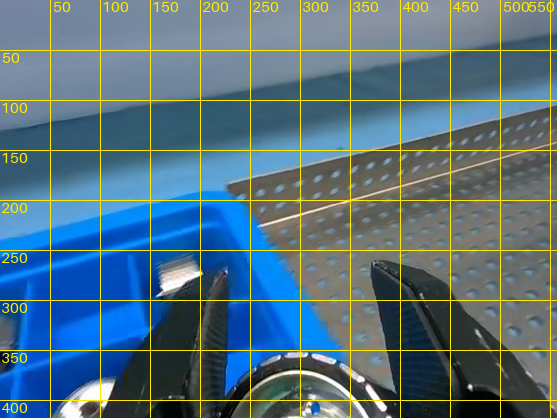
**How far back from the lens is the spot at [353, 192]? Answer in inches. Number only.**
13.1

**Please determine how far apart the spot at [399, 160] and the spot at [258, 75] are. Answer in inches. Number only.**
10.0

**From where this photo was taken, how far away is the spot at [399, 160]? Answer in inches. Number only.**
13.3

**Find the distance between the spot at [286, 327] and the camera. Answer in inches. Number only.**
6.2

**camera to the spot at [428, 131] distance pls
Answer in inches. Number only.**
16.8

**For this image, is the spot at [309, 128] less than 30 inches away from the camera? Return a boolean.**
True

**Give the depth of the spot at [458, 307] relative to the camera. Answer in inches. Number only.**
3.0

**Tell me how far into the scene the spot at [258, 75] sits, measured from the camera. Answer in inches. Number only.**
20.4

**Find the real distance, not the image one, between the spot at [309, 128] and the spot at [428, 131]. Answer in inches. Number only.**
4.8

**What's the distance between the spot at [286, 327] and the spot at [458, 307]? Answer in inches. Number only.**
3.6

